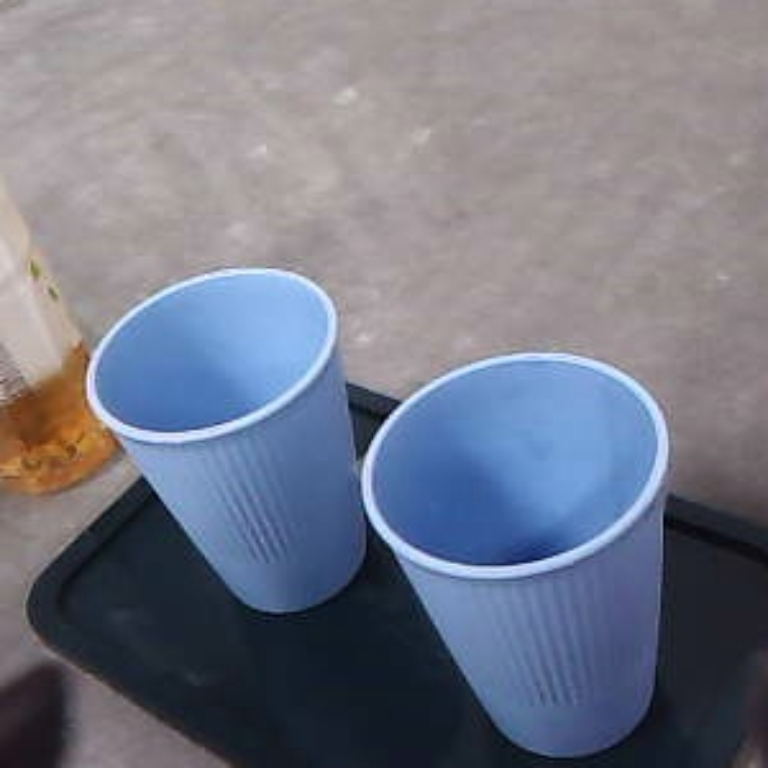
Query: If the robot shifts sideways to the camera's right, does it go away from or toward the blue cup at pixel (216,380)?
Result: away from
Query: Should the camera pan left to bring the blue cup to the centre of the shot?
Result: yes
